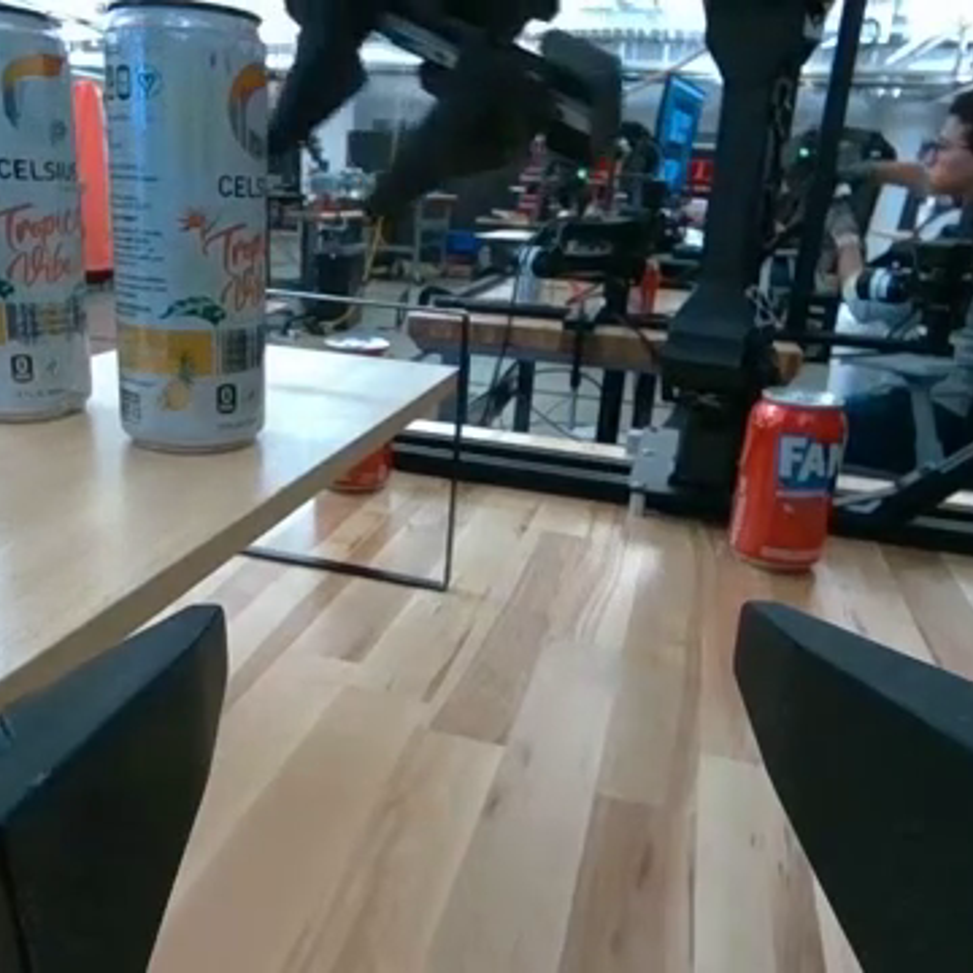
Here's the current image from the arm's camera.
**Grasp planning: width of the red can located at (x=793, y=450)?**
6.6 cm.

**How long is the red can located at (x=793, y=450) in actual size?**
12.6 cm.

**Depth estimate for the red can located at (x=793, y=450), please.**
61.1 cm.

